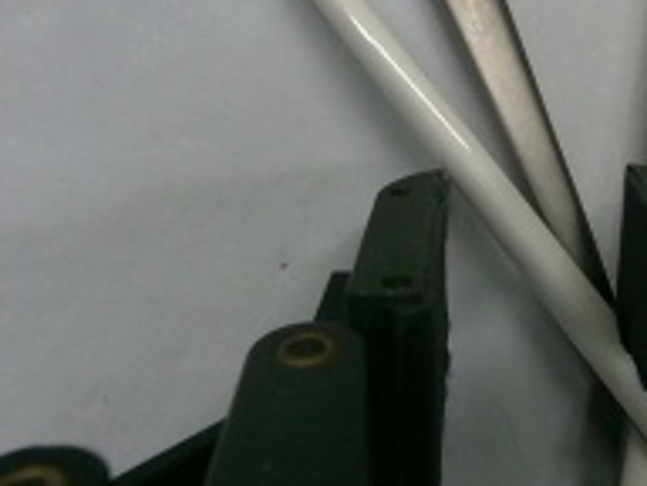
How far into the scene is the point at x=96, y=426, counting from the camera?
That's 109 millimetres.
Quick one: depth of the white chopstick at x=436, y=129?
Roughly 103 millimetres.
Work out how far the point at x=193, y=234 is from the camera's viewpoint.
110 millimetres, roughly.
How far away does the point at x=35, y=109 sit from the point where this was shot?
Somewhere near 110 millimetres.
Report the depth value at the point at x=588, y=48.
113 millimetres, roughly.
How far is the white chopstick at x=436, y=129 to the point at x=203, y=204?
Close to 35 millimetres.
